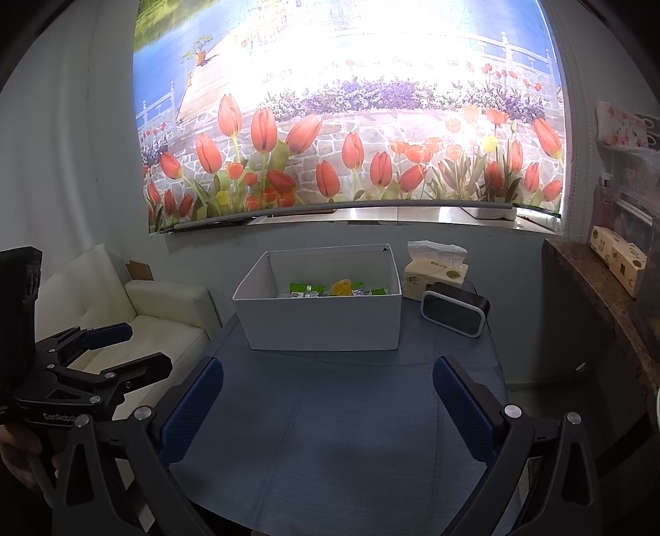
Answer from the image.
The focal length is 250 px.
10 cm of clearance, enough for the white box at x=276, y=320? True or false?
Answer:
False
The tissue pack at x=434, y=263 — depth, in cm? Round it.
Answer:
Maybe 52 cm.
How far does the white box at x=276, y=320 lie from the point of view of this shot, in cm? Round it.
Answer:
It's 43 cm away.
